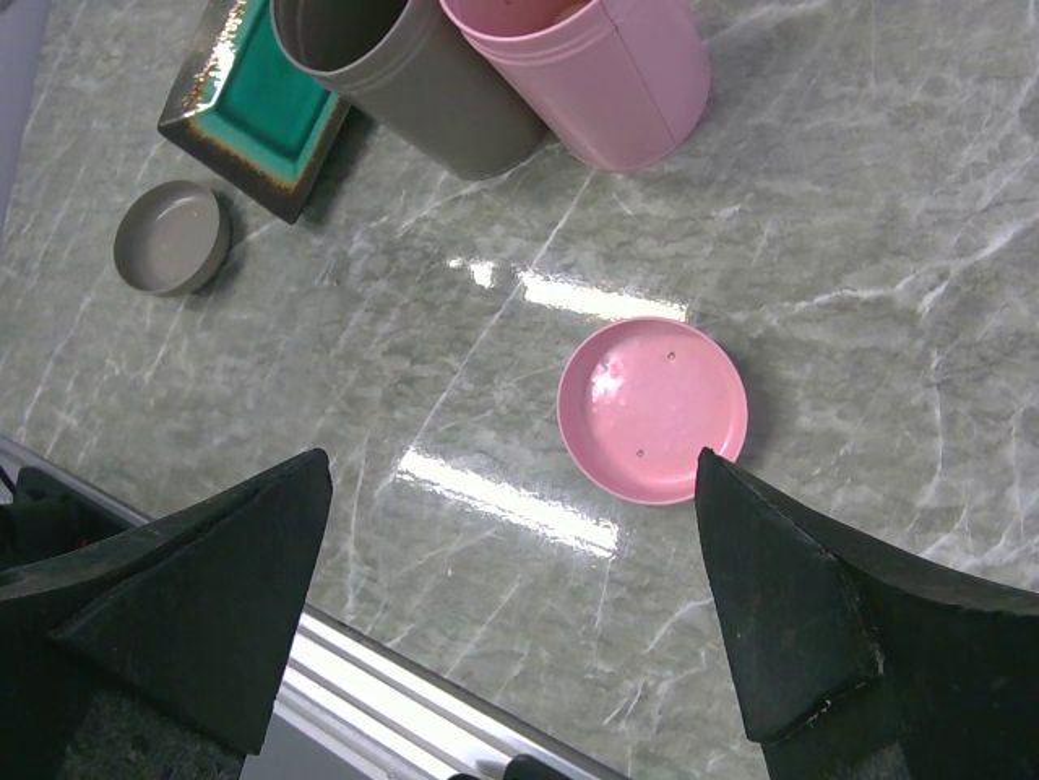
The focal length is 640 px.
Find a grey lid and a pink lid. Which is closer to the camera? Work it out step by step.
Grey lid: pixel (171, 234), depth ≈ 58.9 cm
Pink lid: pixel (653, 411), depth ≈ 39.3 cm
Compare the depths: 39.3 < 58.9
Closer to the camera: pink lid
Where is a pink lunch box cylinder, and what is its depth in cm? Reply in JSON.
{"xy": [601, 73], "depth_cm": 31.0}
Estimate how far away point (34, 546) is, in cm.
58.5
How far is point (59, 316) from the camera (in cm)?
67.9
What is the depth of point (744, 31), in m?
0.394
